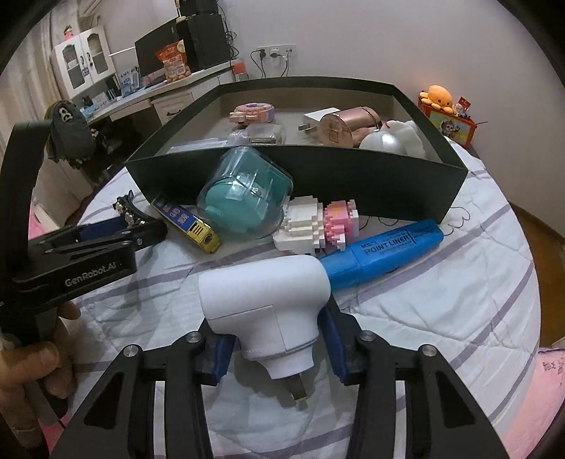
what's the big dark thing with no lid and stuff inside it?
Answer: It's an open box.
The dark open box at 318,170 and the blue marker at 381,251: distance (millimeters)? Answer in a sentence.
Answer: In the real scene, the dark open box at 318,170 and the blue marker at 381,251 are separated by 64 millimeters, point to point.
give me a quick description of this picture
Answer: An open container and assorted small objects sit on a striped cloth, with black gripper parts in the foreground, a hand at the left edge and a room behind.
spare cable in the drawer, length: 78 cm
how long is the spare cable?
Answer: The spare cable is 78 cm long.
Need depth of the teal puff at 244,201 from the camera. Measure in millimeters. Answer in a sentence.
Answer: Measured from the camera, the teal puff at 244,201 is 116 millimeters away.
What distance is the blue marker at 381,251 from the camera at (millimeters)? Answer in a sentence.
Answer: From the look of it, the blue marker at 381,251 is 120 millimeters from the camera.
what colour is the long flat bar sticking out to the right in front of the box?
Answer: bright blue
